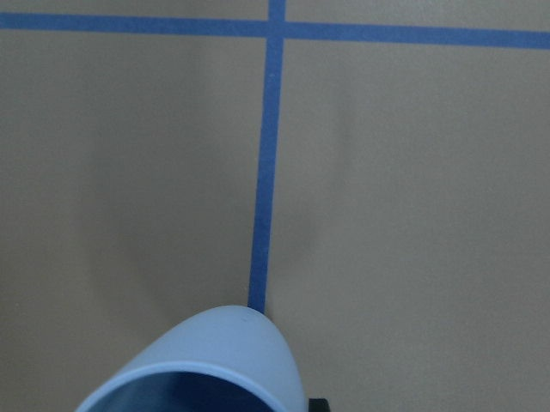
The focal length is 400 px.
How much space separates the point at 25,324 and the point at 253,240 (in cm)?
15.1

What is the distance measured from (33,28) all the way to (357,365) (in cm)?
28.3

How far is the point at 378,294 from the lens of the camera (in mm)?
235

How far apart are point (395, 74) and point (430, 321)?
146mm

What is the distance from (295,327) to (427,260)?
87mm

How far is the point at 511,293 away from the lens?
0.759 feet

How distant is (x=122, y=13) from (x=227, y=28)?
6.4cm

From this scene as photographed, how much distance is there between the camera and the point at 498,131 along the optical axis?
23.1 centimetres

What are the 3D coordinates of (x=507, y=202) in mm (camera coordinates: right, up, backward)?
(134, 4, -230)

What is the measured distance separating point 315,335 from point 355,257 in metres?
0.052

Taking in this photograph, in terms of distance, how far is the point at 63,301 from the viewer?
244 mm

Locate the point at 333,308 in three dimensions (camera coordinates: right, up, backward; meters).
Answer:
(0.034, -0.059, -0.236)

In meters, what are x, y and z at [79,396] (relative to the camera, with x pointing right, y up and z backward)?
(-0.120, -0.115, -0.244)

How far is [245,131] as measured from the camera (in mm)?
237

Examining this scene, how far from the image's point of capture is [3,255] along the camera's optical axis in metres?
0.245

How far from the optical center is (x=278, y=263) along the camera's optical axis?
9.36 inches

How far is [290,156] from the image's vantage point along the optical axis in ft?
0.775

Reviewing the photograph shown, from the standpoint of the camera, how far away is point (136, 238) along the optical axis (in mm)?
242
